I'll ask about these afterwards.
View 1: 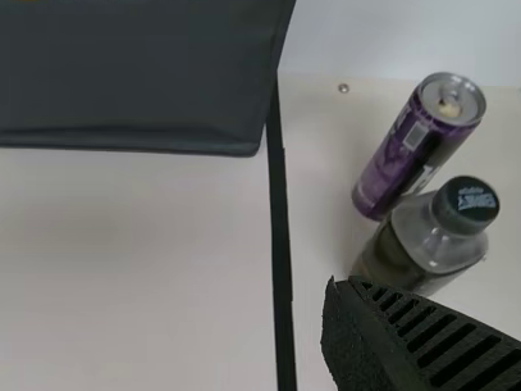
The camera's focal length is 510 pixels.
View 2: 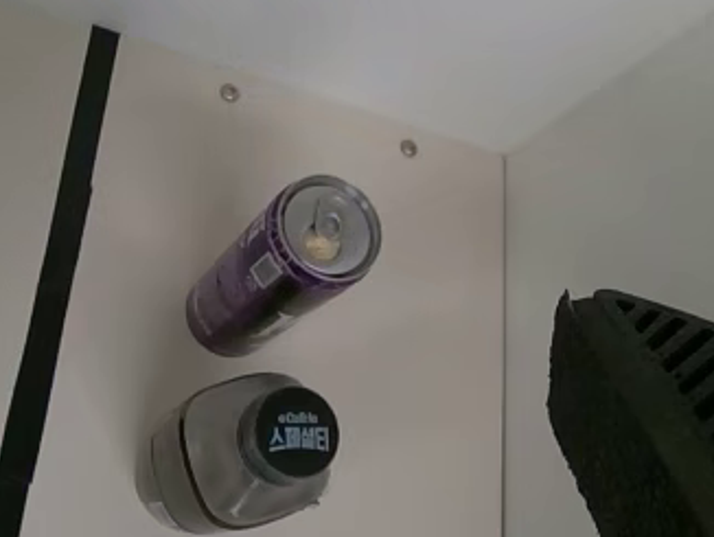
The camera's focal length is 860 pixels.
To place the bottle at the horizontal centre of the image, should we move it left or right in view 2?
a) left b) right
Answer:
b) right
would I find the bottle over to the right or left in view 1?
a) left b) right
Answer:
b) right
